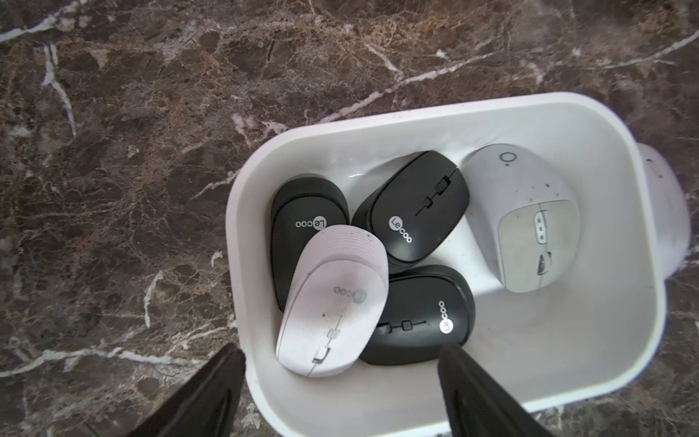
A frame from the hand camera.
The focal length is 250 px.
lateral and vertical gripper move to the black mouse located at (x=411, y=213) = 1.9 in to the right, 0.6 in up.
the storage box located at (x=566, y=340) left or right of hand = Right.
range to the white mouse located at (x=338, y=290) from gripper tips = 1.7 in.
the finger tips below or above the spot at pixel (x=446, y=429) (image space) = Above.
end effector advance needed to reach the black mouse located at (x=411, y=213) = 3.5 in.
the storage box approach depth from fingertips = 2.2 in.
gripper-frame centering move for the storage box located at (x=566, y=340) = 6.3 in to the right, 2.5 in down.
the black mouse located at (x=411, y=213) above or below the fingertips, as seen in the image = Above.
